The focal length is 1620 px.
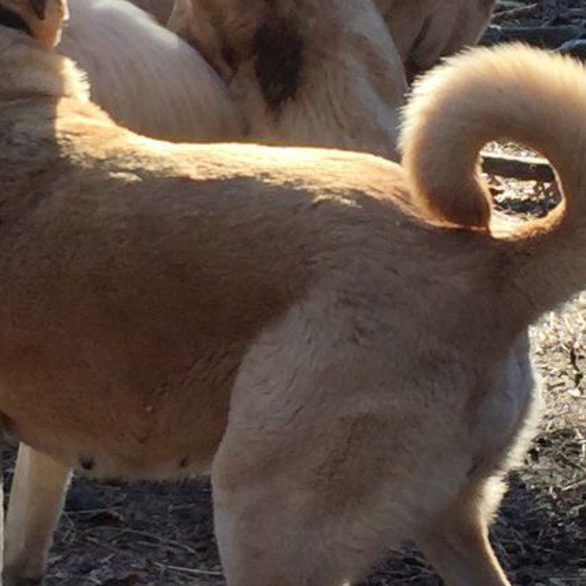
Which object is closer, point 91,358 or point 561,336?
point 91,358

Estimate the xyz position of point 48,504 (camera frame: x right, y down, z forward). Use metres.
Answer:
(-0.60, 0.52, 4.02)

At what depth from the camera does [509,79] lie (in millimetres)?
3080

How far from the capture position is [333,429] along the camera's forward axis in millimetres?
3044

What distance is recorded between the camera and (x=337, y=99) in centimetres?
523

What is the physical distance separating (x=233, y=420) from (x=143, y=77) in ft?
6.57

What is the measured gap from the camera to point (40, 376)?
11.1 ft

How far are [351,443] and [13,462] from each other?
2146mm

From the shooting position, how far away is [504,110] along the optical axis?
307 centimetres

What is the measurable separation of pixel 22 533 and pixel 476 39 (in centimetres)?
289

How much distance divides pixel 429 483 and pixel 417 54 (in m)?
3.00

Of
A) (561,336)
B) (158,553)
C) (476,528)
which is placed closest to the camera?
(476,528)

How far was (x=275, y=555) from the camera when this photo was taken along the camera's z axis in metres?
3.11

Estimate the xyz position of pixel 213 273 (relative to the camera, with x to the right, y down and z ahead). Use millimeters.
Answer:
(-155, -39, 3180)

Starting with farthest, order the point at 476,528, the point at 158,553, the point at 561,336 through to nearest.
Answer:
the point at 561,336, the point at 158,553, the point at 476,528

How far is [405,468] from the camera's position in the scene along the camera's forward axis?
10.2ft

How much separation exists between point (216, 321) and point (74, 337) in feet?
1.07

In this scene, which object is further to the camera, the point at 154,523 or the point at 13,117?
the point at 154,523

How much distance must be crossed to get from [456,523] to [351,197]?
2.83ft

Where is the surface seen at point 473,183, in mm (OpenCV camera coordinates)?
(353, -214, 3171)

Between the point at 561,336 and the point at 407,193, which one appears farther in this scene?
the point at 561,336

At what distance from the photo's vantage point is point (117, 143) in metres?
3.48

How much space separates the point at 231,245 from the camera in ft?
10.4
